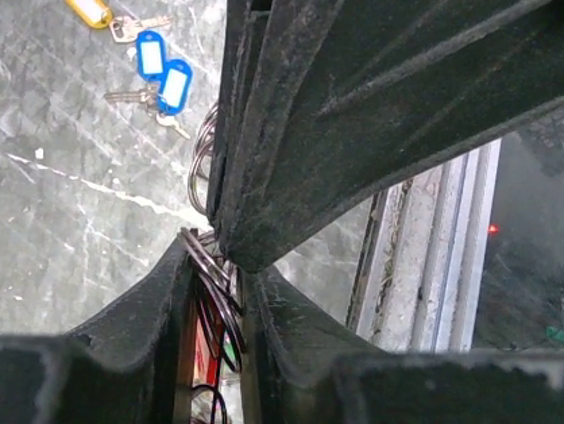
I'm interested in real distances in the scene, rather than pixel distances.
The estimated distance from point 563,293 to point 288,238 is 42.6 cm.
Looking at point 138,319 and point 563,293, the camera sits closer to point 138,319.
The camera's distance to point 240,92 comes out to 8.5 cm.
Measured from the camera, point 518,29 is 9.1 cm away.
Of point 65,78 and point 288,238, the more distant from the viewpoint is point 65,78.
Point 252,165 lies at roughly 8.4 cm from the camera.
